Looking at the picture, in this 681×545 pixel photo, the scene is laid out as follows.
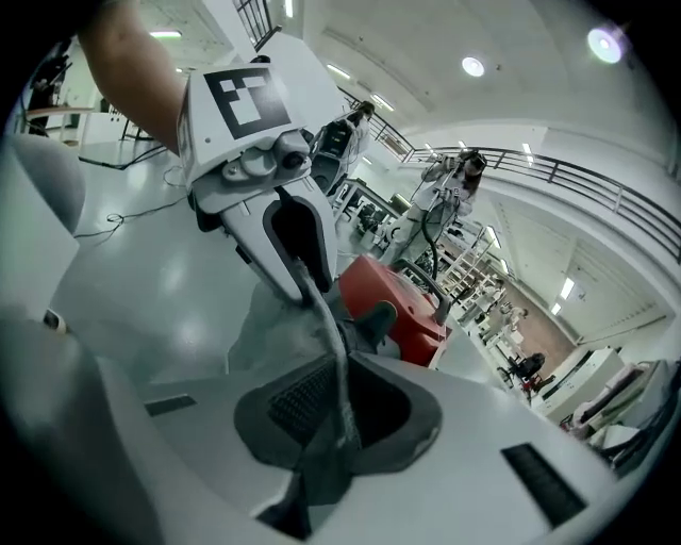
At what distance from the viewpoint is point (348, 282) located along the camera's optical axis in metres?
0.26

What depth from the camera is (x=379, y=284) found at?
222mm

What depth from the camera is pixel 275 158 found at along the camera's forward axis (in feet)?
0.41

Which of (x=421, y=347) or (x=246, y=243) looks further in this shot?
(x=421, y=347)

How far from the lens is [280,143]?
0.12 m

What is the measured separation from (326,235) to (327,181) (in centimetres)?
181.4

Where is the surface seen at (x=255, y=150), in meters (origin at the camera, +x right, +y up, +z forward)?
(-0.078, 0.111, 0.117)

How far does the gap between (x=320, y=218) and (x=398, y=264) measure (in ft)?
0.68

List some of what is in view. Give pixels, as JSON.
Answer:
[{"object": "grey dust bag", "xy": [280, 332]}]

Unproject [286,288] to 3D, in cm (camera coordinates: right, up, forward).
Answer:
(-4.9, -1.6, 13.9)

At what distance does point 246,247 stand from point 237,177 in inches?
2.50

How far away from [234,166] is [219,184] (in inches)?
0.81

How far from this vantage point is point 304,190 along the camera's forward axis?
0.15m

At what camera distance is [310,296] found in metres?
0.14

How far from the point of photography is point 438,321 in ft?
0.72

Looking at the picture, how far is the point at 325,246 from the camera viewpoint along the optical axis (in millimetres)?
162
